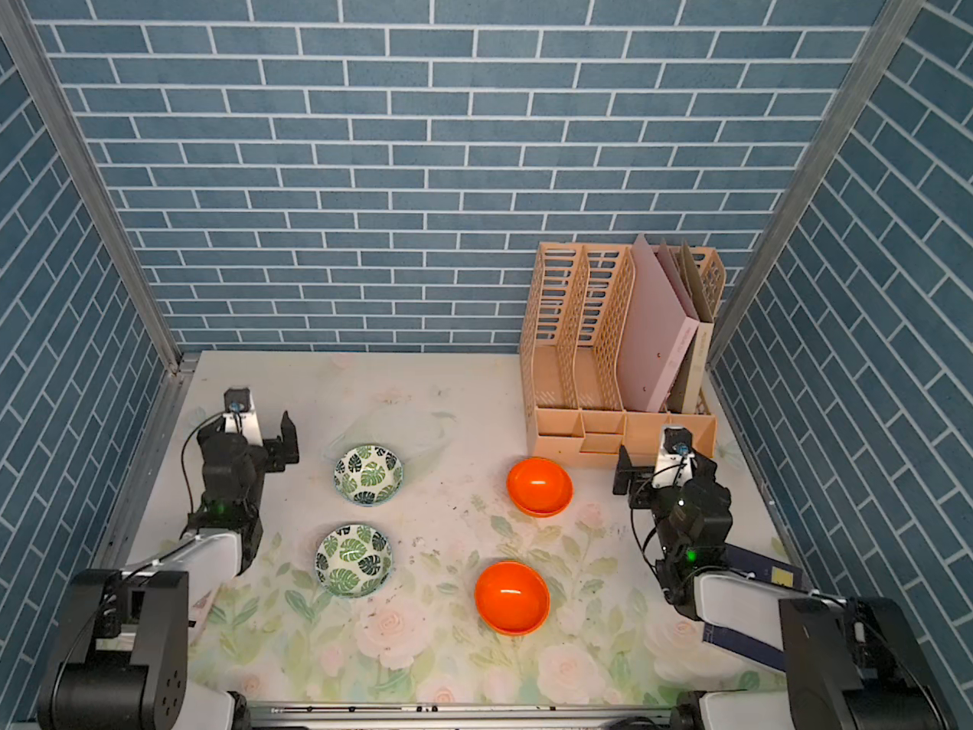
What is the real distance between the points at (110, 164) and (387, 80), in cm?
48.2
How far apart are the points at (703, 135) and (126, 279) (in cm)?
104.9
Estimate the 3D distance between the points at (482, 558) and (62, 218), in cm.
87.3
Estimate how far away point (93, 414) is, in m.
0.979
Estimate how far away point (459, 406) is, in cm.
114.8
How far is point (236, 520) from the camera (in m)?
0.710
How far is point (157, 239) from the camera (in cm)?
104.4
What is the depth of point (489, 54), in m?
0.810
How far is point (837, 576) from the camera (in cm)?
89.8
